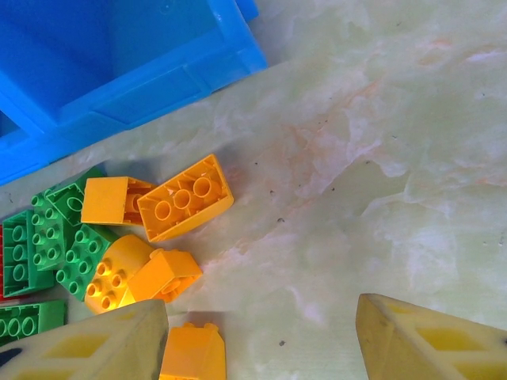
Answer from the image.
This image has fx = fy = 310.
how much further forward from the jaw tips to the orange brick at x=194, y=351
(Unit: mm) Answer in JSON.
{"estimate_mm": 51}

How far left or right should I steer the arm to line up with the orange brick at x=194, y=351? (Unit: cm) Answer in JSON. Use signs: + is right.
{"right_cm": -3.7}

